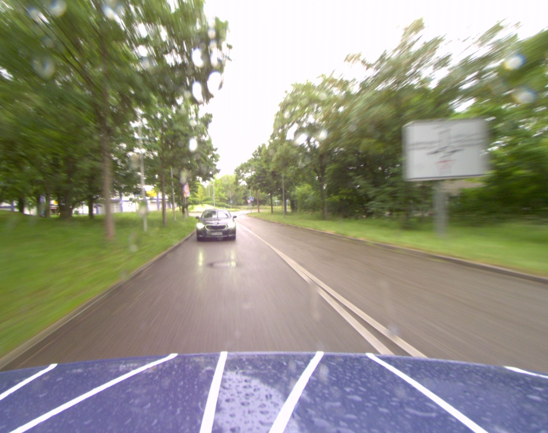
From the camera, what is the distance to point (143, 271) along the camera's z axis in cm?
679

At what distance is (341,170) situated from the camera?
3192cm

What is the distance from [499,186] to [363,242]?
52.5ft

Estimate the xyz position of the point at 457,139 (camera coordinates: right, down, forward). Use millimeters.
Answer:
(6015, -2631, 10849)

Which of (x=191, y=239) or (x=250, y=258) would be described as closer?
(x=250, y=258)

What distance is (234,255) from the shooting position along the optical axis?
9.70 m

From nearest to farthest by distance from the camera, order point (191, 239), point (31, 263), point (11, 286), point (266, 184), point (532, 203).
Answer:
point (11, 286)
point (31, 263)
point (191, 239)
point (532, 203)
point (266, 184)

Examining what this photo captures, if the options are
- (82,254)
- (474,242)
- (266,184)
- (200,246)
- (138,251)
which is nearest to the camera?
(82,254)

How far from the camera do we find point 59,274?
19.3 ft

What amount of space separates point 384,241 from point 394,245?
2.13 ft

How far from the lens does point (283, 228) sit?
2005 centimetres

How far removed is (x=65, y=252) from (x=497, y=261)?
11.5 meters

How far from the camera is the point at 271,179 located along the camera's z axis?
3548 centimetres

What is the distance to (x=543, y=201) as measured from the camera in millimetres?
21603

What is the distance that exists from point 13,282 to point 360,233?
1312cm

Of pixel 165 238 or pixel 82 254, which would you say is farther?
pixel 165 238

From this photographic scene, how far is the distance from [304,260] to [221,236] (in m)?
5.63

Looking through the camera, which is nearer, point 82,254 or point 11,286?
point 11,286

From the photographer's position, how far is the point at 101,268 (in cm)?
651

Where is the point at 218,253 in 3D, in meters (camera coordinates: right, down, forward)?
(-2.02, 1.29, 9.79)

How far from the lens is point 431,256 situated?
28.9 feet

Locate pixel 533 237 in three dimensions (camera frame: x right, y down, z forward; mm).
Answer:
(8320, 678, 11086)

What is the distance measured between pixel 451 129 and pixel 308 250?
6322mm
